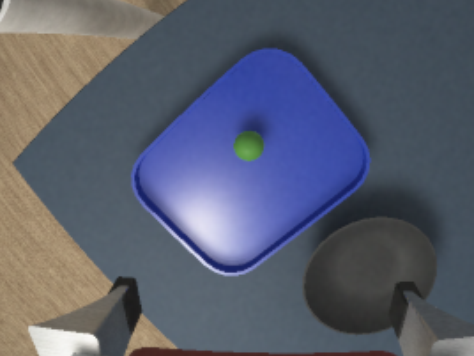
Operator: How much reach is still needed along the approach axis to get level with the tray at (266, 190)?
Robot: The tray at (266, 190) lies ahead of the gripper tips, along the gripper axis, by 29.5 cm.
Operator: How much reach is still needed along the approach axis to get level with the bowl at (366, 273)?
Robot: The bowl at (366, 273) lies ahead of the gripper tips, along the gripper axis, by 29.5 cm.
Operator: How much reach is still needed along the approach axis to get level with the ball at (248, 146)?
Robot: The ball at (248, 146) lies ahead of the gripper tips, along the gripper axis, by 26.2 cm.
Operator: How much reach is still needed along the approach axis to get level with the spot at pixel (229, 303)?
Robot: The spot at pixel (229, 303) lies ahead of the gripper tips, along the gripper axis, by 29.7 cm.
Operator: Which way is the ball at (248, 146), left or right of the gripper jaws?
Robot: In this image, the ball at (248, 146) sits on the gripper's left.
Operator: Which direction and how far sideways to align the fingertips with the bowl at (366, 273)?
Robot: Centering the tool tip on the bowl at (366, 273) calls for a sideways translation of 13.2 cm to the right.
